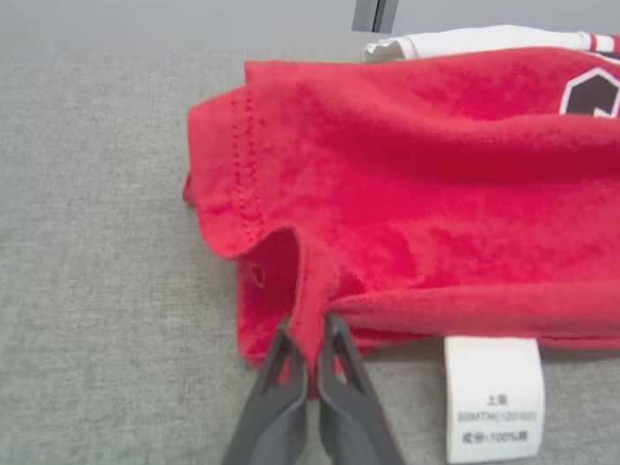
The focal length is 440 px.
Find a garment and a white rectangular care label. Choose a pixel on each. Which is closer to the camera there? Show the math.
Garment: at (559, 196), depth ≈ 15.0 cm
White rectangular care label: at (496, 387), depth ≈ 10.8 cm
Depths: 10.8 < 15.0
Closer: white rectangular care label
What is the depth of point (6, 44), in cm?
24.0
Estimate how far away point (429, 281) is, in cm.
12.7
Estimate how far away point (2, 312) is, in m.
0.119
